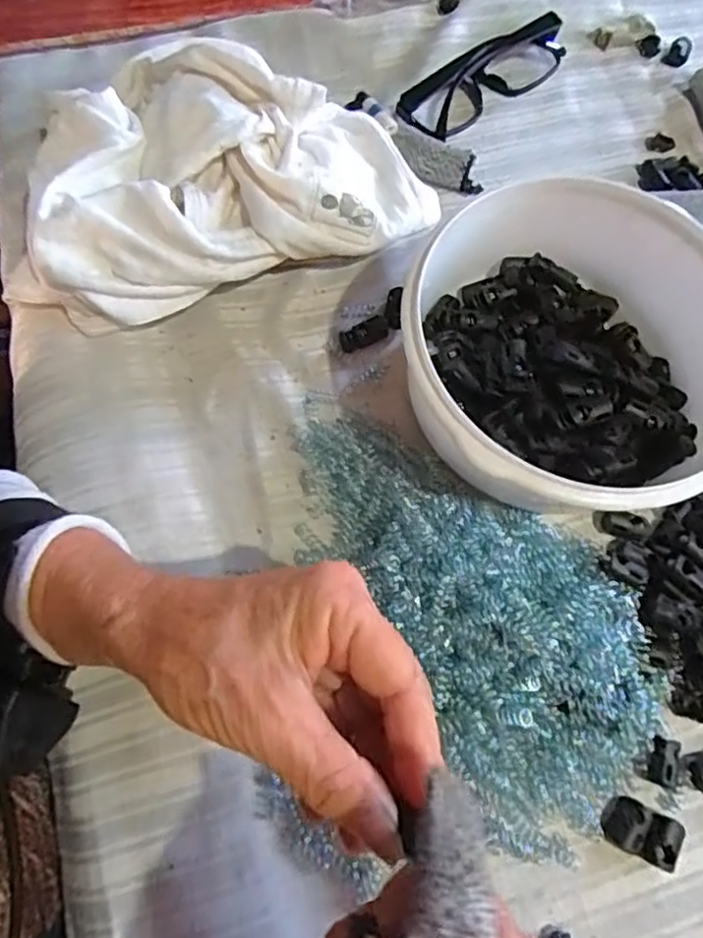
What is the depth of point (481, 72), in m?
0.408
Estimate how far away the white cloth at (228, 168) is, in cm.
36.5
